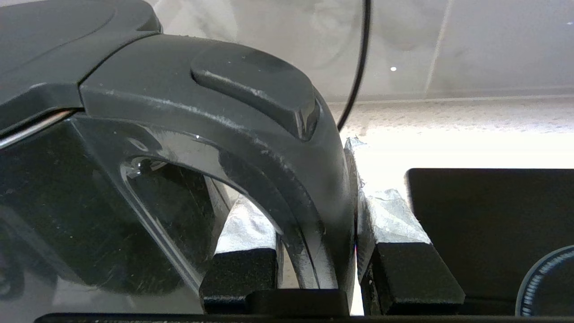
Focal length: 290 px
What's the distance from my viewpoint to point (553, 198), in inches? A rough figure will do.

Estimated at 11 inches.

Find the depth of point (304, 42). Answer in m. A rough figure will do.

0.31 meters.

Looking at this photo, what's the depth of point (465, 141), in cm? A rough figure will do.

It's roughly 35 centimeters from the lens.

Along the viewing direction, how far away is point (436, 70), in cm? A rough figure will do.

That's 31 centimeters.

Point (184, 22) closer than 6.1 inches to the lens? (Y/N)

N

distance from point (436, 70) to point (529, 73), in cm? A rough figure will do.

It's about 9 centimeters.

